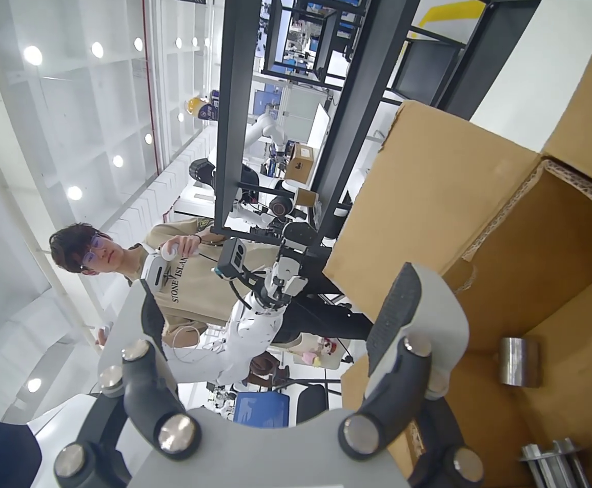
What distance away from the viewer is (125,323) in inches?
3.32

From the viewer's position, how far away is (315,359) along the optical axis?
47.97 inches

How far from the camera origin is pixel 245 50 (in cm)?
63.5

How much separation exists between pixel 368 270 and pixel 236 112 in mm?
605

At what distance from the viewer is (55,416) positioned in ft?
1.187

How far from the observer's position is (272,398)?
1374mm

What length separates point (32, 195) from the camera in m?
2.413

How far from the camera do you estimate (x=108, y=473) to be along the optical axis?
0.179ft

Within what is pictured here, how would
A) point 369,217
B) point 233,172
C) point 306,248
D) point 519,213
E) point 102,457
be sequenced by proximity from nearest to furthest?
point 102,457
point 519,213
point 369,217
point 306,248
point 233,172

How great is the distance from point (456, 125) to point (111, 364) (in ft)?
0.840

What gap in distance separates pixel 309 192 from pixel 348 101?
326 millimetres

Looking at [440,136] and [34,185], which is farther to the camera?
[34,185]

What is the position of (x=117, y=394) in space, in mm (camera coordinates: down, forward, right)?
(46, 68, -55)

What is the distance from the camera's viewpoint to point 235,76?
1.908ft

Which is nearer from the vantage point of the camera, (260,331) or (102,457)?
(102,457)

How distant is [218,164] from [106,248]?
20.99 inches

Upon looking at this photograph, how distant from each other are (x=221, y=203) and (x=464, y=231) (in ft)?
2.137

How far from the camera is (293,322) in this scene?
84.6 centimetres

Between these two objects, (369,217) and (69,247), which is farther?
(69,247)

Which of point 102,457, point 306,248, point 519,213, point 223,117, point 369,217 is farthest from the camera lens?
point 223,117

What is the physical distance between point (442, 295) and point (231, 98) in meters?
0.660

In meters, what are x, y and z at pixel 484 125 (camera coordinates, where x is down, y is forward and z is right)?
(-0.200, 0.421, 0.319)

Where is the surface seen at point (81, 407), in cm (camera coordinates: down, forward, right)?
(28.4, 37.5, -37.3)
